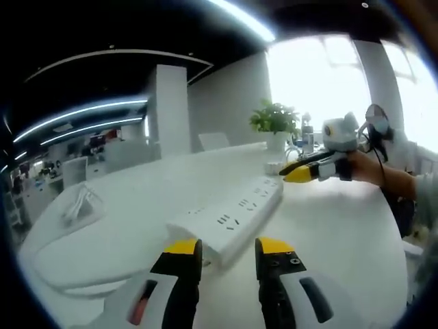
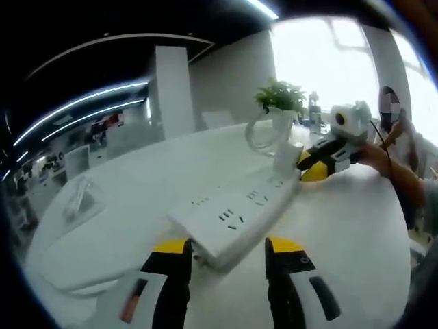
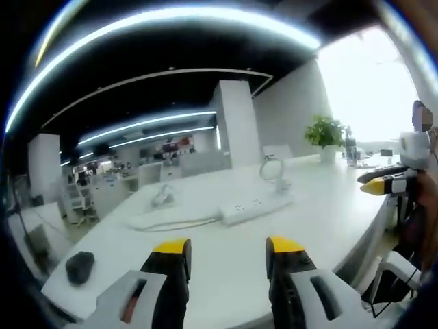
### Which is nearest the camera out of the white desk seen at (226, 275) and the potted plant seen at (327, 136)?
The white desk.

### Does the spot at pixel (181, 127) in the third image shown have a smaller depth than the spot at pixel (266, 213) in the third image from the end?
Nope.

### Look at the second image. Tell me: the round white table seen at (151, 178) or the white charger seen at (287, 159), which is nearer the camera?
The white charger.

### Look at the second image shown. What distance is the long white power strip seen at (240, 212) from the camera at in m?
0.151 m.

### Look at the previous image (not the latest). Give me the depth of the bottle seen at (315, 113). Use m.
0.656 m.

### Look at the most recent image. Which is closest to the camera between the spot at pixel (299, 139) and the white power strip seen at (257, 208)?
The white power strip seen at (257, 208).

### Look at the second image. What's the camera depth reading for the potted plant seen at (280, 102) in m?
0.777 m.

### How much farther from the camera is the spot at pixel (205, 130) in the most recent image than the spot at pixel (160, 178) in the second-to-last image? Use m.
4.163 m.

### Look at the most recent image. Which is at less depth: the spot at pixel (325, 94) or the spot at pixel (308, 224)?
The spot at pixel (308, 224).

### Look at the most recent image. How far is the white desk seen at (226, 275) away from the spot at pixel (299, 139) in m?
2.886 m.

